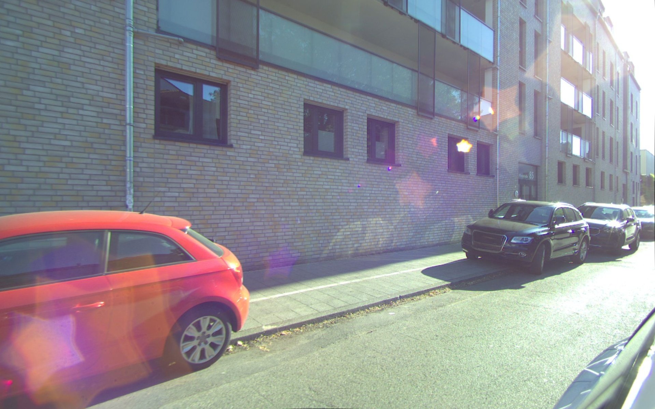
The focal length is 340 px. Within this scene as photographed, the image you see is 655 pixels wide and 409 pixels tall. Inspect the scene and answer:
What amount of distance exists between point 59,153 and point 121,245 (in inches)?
130

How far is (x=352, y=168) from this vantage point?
28.8 feet

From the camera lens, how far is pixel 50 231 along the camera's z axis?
2660 mm

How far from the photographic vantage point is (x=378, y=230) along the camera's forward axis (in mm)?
9437

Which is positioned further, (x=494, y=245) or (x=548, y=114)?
(x=548, y=114)

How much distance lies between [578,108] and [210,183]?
77.2 ft

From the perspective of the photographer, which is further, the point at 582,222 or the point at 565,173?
the point at 565,173

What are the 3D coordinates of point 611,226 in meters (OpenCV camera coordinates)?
(9.48, 0.82, 11.14)

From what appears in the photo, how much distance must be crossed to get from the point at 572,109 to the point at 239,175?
895 inches

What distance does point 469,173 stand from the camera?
12.4 metres

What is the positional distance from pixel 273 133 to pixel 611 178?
96.9 ft

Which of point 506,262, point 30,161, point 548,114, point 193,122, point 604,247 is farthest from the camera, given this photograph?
point 548,114

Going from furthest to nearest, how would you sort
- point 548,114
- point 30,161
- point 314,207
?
point 548,114 > point 314,207 > point 30,161

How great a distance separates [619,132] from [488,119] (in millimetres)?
22903

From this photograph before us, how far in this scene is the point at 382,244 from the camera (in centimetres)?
951

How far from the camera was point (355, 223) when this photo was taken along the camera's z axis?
882 cm

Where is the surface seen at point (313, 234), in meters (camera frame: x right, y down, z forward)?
(-0.22, 0.78, 8.03)

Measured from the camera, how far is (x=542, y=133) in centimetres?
1715

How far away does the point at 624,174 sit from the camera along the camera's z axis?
29.9m

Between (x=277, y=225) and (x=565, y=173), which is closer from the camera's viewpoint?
(x=277, y=225)

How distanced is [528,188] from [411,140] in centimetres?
1125

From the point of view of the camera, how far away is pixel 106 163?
17.8 ft

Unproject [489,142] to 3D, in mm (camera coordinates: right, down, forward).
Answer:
(6774, -2288, 13795)
